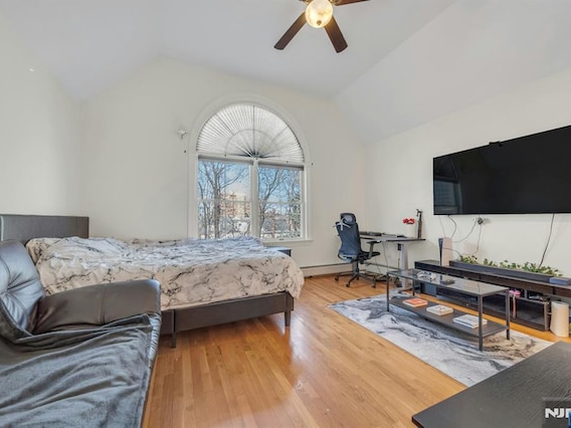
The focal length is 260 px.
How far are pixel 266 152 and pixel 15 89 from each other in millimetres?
3012

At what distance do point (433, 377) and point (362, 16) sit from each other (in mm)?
3447

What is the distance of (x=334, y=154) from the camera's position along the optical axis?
4.90 meters

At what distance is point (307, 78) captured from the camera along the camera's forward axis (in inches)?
164

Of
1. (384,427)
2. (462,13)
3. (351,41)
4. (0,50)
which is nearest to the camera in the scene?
(384,427)

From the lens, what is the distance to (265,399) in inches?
59.9

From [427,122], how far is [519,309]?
2.76m

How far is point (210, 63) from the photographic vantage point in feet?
12.5

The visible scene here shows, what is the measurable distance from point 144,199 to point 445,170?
4.23 m

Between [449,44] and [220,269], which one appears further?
[449,44]

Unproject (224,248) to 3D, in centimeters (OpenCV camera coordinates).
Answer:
(-71, 40, 301)

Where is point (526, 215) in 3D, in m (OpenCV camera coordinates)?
(2.67, 0.02, 2.87)

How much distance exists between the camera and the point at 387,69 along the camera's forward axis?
373cm

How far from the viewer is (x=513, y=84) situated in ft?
9.69

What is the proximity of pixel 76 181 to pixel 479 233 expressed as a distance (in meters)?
5.08

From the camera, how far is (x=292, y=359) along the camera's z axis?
6.40ft

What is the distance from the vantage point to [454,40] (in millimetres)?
2932

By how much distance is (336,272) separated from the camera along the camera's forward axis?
480 cm

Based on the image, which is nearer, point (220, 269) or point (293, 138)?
point (220, 269)

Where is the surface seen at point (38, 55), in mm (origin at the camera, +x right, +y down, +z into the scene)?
(-2170, -1393, 2259)

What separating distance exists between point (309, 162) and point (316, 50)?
1.72m

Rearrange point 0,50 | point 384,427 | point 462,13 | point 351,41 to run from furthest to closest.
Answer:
point 351,41, point 462,13, point 0,50, point 384,427

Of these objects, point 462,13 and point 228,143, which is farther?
point 228,143
